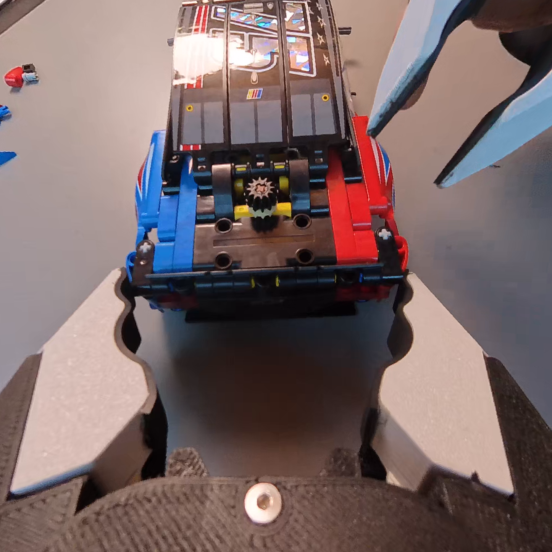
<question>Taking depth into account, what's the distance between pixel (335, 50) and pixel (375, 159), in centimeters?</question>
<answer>~5.2 cm</answer>
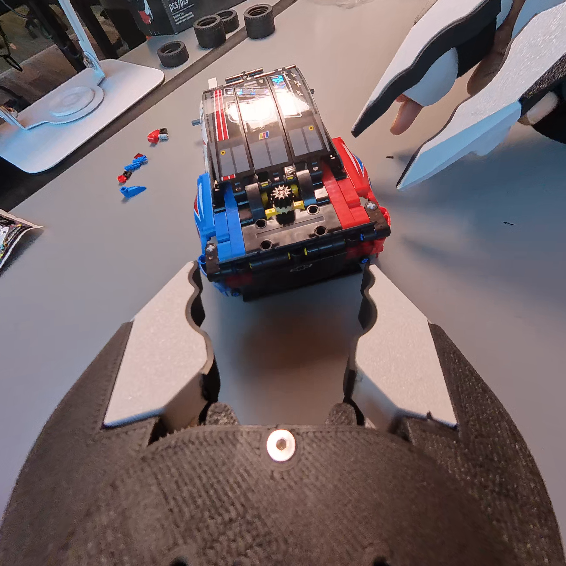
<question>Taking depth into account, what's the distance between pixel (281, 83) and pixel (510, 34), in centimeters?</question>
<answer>~14.6 cm</answer>
